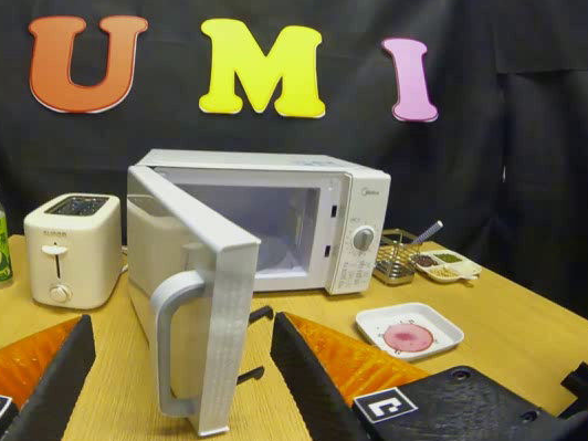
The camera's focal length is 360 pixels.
For pixel x=314, y=297 and pixel x=327, y=123, whose distance to the camera is larger? Answer: Pixel x=327, y=123.
How distant is pixel x=327, y=123 from pixel x=121, y=263? (in inches) Answer: 25.7 inches.
Estimate the distance that separates pixel x=365, y=44 and pixel x=22, y=375. (in inches) Answer: 42.3 inches.
Estimate the distance from the camera to pixel x=22, y=375. (in inches) Answer: 3.2 inches.
How far does the camera sit from pixel x=365, y=44? (in inches) Answer: 35.4 inches.
Give me the range from the camera to pixel x=121, y=263. (in inches) Answer: 22.9 inches.
Measure pixel x=314, y=297 to pixel x=41, y=62, straight line. (in inches) Answer: 32.9 inches.
What distance is pixel x=334, y=241 from the camera at? (in inches) Answer: 23.3 inches.
